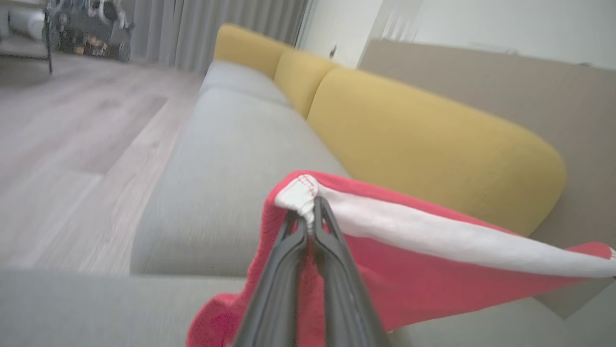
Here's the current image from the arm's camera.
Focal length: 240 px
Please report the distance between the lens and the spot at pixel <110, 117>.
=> About 129.6 centimetres.
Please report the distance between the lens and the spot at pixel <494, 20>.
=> About 104.8 centimetres.
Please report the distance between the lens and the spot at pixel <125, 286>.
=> About 26.1 centimetres.
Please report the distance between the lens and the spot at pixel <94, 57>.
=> About 214.7 centimetres.
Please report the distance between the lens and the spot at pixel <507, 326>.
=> About 39.1 centimetres.
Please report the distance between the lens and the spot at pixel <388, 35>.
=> About 150.3 centimetres.
